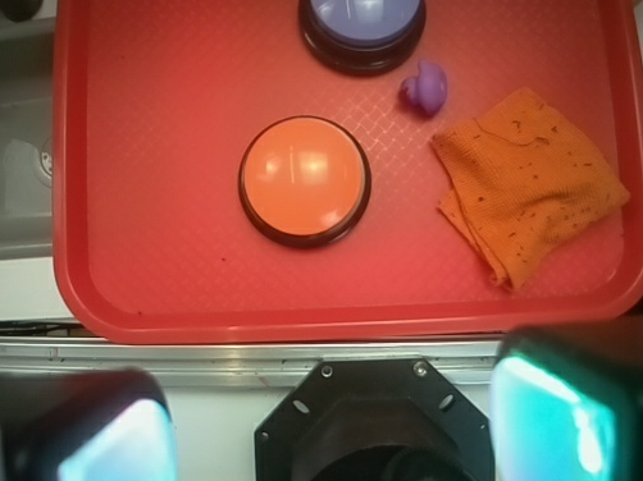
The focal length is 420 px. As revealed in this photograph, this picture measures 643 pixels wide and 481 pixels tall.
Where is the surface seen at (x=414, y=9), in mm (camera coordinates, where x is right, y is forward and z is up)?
(59, 265, 148)

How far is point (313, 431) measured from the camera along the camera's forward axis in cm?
25.9

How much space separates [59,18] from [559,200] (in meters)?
0.37

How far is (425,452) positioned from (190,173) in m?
0.23

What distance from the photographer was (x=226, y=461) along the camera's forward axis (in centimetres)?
28.6

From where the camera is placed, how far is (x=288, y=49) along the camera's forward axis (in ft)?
0.98

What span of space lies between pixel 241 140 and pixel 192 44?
3.13 inches

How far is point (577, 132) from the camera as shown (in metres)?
0.27

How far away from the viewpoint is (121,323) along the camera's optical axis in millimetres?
283

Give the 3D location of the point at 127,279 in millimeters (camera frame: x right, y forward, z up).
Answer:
(-135, 293, -27)

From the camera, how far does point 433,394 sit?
0.27 metres

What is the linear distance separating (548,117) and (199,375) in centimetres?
29.5

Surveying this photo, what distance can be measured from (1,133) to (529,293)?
1.306ft

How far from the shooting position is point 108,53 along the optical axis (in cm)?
30.2

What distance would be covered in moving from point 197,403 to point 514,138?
0.28 metres

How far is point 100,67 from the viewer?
0.988ft

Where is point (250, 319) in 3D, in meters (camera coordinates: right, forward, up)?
(-0.048, 0.287, -0.053)

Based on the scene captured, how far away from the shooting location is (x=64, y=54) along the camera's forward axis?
0.949ft
